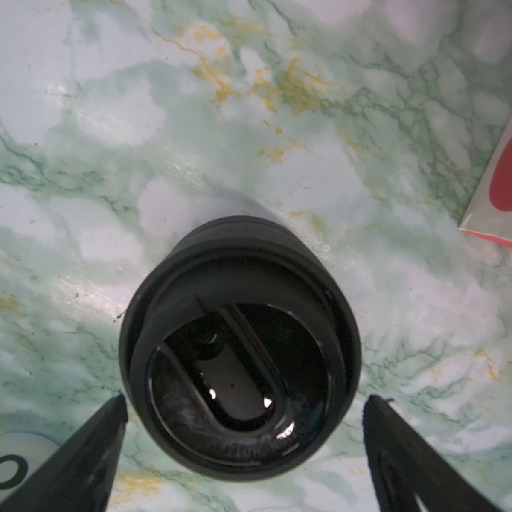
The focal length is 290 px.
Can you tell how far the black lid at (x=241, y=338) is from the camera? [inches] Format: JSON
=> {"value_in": 3.4}
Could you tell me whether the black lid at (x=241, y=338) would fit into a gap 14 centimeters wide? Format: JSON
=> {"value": true}
